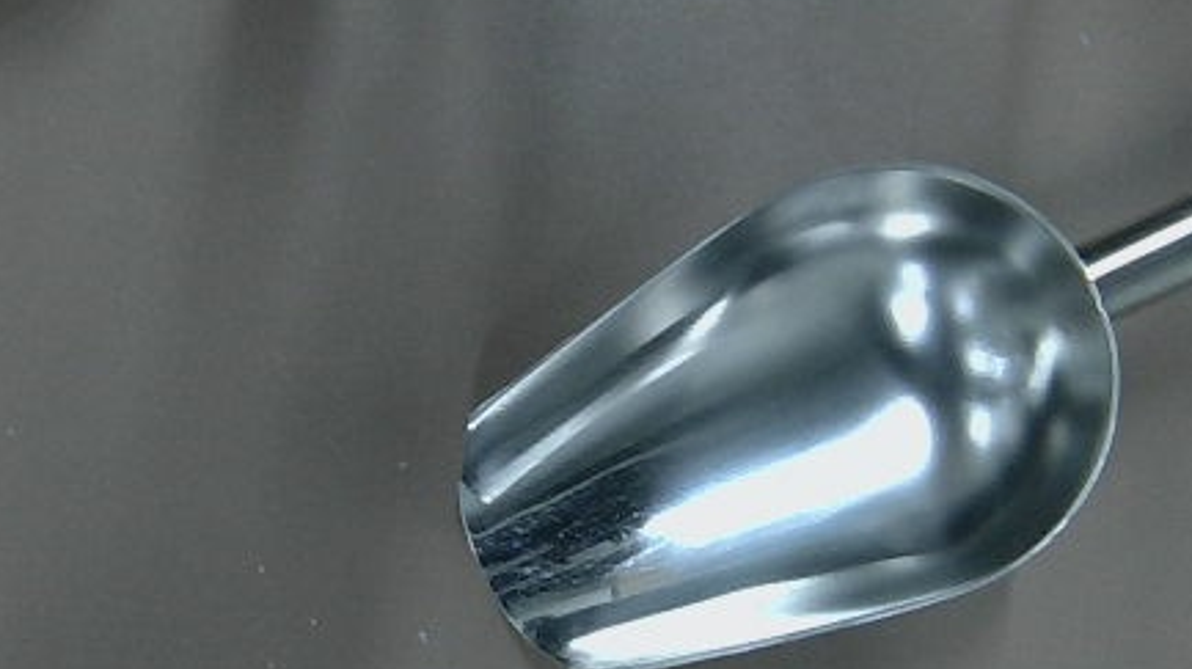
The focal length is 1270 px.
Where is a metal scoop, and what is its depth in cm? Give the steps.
Position in the image: (843, 411)
Edges: (864, 171), (968, 588)
Size in the image = sqrt((968 - 864)^2 + (588 - 171)^2) = 430 px
Physical size ≈ 9.6 cm
Distance from the camera = focal length * physical size / size in the image = 1270 * 9.6 / 430 = 28.4 cm
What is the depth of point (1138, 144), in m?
0.323
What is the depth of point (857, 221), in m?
0.291
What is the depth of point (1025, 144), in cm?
32.4
